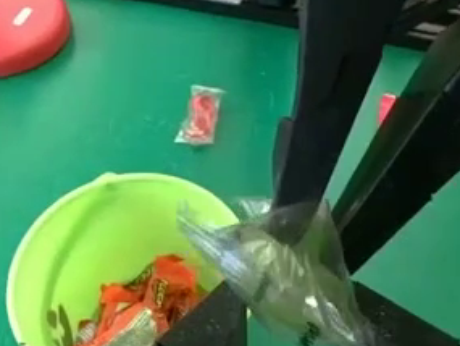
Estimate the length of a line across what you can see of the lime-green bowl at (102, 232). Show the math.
Actual size ≈ 14.3 cm
Edge pixels: (18, 345), (200, 188)
Apparent size = √((200 − 18)² + (345 − 188)²) = 240 px
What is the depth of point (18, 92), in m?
0.543
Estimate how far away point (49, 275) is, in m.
0.348
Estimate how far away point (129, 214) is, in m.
0.371
